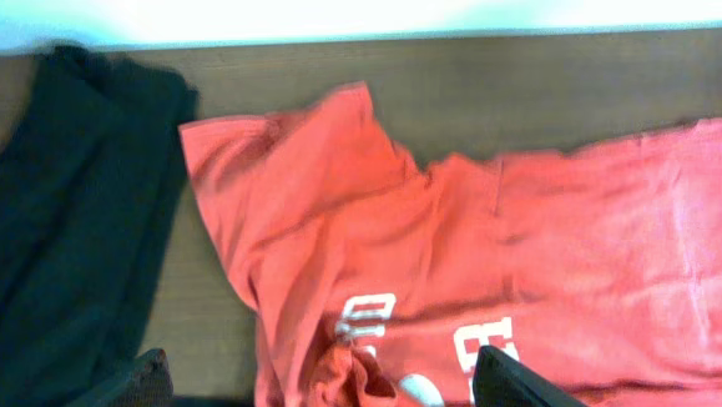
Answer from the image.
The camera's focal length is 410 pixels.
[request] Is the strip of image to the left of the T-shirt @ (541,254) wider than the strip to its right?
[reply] yes
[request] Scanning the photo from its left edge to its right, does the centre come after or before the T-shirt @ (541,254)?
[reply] before
